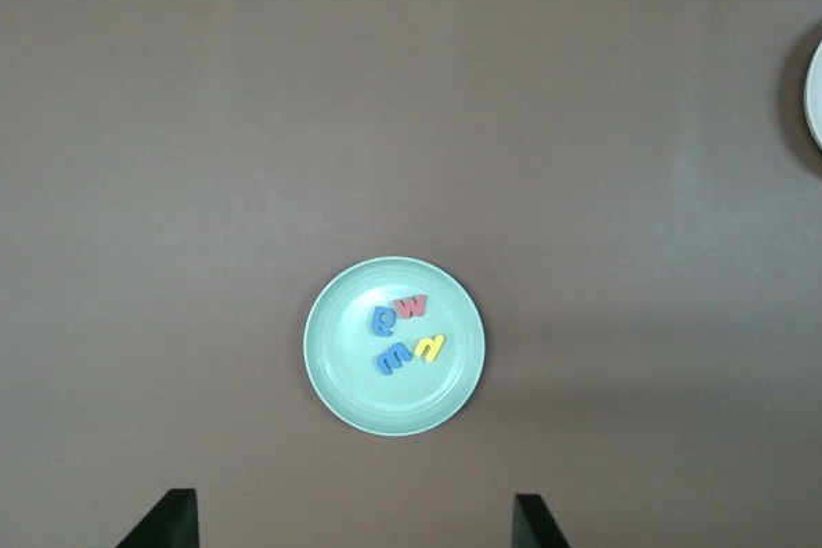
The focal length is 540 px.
Along where the gripper points, the separation between its tips and the blue plate at (393, 339) is 45 cm.
With the gripper as reference, the blue plate at (393, 339) sits to the right.
